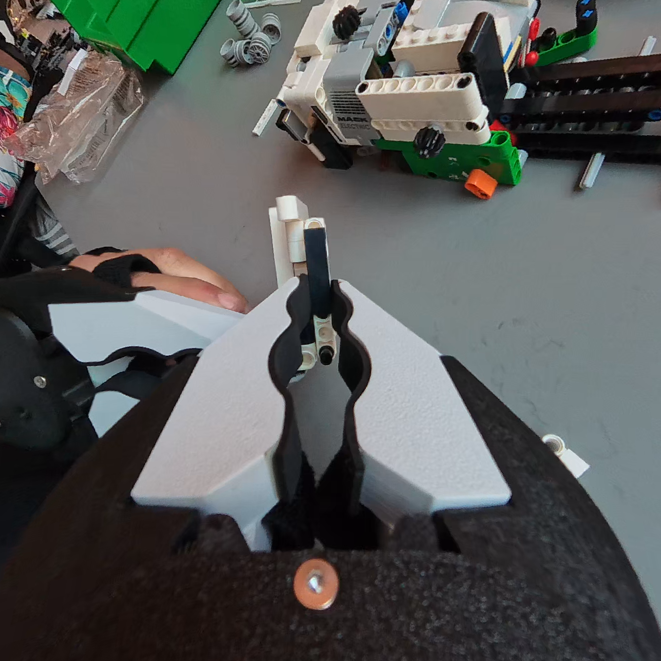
**what is distance of the black beam at x=316, y=258 to the camera
No need to be exact.**
Roughly 13 centimetres.

**what is distance of the spot at pixel x=198, y=38 to the camera
No need to be exact.**
Roughly 42 centimetres.

**what is distance of the grey table at x=556, y=312 to the camera
No need to be exact.**
Roughly 16 centimetres.

